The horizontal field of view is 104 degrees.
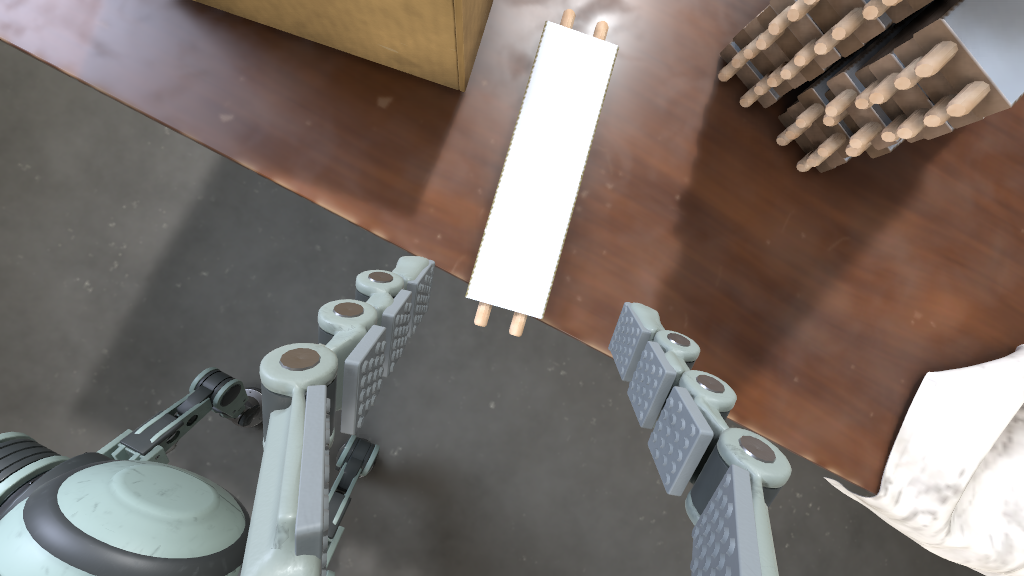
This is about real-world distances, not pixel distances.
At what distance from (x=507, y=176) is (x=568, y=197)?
0.039 metres

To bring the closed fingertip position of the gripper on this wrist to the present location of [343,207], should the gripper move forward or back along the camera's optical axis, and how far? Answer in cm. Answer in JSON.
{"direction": "forward", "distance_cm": 9.1}

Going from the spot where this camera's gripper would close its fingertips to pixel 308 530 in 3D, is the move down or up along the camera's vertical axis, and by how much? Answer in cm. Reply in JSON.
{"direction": "down", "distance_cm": 2.1}

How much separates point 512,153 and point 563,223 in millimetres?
52

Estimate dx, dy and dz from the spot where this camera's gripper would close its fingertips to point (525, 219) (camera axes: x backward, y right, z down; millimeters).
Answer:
(-90, 3, -54)

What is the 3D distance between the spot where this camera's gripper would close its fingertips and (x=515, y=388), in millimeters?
911

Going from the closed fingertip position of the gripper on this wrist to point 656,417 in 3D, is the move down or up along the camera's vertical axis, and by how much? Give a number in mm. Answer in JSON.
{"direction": "down", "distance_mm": 27}

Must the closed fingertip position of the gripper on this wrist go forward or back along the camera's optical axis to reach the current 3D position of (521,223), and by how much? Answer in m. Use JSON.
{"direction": "forward", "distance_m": 0.090}

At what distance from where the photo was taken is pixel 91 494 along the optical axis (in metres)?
0.423

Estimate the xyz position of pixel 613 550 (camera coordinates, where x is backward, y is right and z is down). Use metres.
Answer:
(-1.041, 0.263, 0.681)

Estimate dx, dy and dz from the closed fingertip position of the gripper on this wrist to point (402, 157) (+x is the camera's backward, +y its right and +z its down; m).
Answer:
(-0.096, -0.071, -0.092)

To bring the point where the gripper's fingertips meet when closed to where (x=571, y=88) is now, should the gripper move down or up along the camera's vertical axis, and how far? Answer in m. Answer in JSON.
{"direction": "up", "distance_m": 0.134}

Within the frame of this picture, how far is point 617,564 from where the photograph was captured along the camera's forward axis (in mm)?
1041

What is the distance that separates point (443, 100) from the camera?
0.248 m

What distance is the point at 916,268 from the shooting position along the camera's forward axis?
0.277 metres

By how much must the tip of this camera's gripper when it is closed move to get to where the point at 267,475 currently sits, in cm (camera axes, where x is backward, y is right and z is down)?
(8.1, -4.6, 1.9)

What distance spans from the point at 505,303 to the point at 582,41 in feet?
0.548

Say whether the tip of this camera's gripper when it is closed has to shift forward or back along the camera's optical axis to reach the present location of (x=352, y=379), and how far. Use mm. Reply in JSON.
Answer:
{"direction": "back", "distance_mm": 57}

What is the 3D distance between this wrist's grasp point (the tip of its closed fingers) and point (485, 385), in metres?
0.905

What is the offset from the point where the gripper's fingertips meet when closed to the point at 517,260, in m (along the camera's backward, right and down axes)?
(-0.089, -0.001, -0.029)
